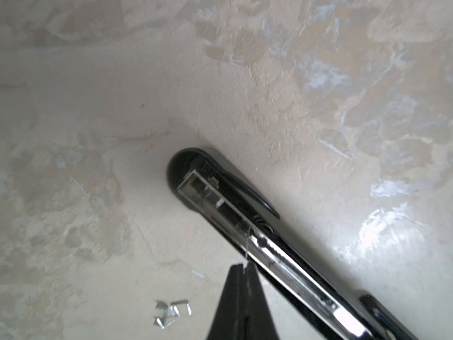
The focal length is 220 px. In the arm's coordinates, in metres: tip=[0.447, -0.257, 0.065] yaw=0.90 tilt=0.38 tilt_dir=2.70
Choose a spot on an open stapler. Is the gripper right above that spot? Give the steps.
Open stapler: at (297, 274)
Spot straight below the gripper: (243, 251)
Error right in the picture ≈ 0.029 m
Error up in the picture ≈ -0.010 m
Picture right, in the arm's axes = (cos(yaw), sin(yaw)) = (cos(0.90), sin(0.90)) = (0.622, 0.783)
Picture up, in the arm's axes = (-sin(yaw), cos(yaw)) = (-0.783, 0.622)
Move = error right * picture right + error up * picture up = 0.029 * (0.622, 0.783) + (-0.010) * (-0.783, 0.622) = (0.026, 0.016) m
Target = tip + move = (0.447, -0.257) + (0.026, 0.016) = (0.473, -0.241) m
Distance to move = sqrt(0.026^2 + 0.016^2) = 0.031 m
Lined up (within 0.02 m)? 0.031 >= 0.02, so no
